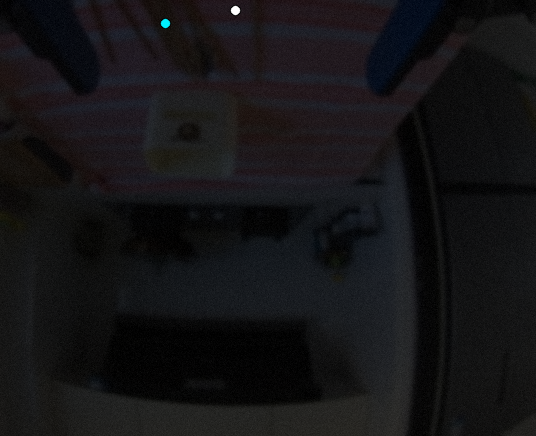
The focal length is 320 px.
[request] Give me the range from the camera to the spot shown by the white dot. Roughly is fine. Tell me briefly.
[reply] Depth: 35 centimetres.
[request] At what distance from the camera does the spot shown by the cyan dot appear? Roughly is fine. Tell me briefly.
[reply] Estimated at 36 centimetres.
